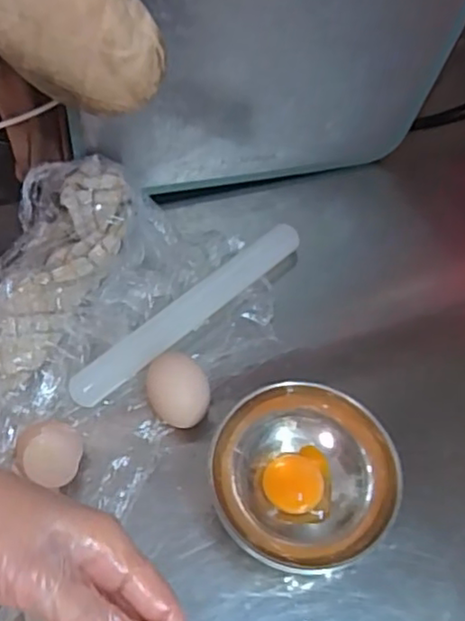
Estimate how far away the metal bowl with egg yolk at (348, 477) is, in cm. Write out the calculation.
Edges: (305, 381), (305, 575)
Actual size ≈ 12.6 cm
Apparent size = 575 - 381 = 194 px
Focal length ≈ 640 px
Depth = focal length · actual size / apparent size = 640 · 12.6 / 194 = 41.6 cm
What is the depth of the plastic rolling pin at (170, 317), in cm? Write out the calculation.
Edges: (72, 399), (296, 231)
Actual size ≈ 21.7 cm
Apparent size = √((296 - 72)² + (399 - 231)²) = 280 px
Depth = focal length · actual size / apparent size = 640 · 21.7 / 280 = 49.6 cm
